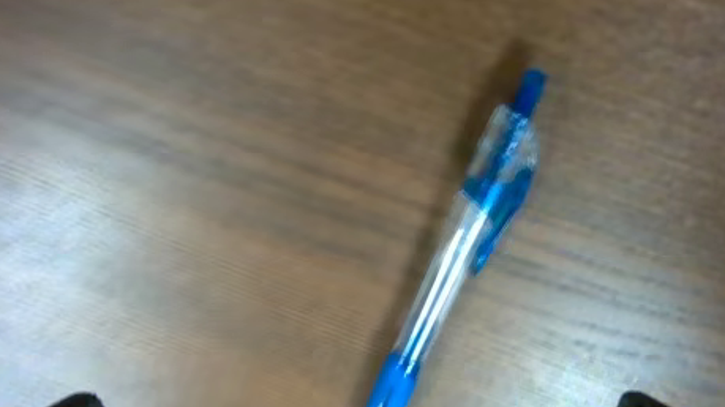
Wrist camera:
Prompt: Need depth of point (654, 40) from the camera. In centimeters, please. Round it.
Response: The picture puts point (654, 40) at a depth of 12 centimetres.

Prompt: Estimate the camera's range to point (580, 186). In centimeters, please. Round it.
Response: Point (580, 186) lies at roughly 13 centimetres from the camera.

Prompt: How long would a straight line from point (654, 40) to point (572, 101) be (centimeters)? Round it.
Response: From point (654, 40) to point (572, 101) it is 2 centimetres.

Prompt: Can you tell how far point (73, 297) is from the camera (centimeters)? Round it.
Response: Measured from the camera, point (73, 297) is 18 centimetres away.

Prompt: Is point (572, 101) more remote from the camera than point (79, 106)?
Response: nope

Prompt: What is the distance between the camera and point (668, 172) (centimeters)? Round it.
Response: In this image, the depth of point (668, 172) is roughly 13 centimetres.

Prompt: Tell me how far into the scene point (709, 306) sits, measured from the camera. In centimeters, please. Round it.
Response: The estimated depth of point (709, 306) from the camera is 14 centimetres.

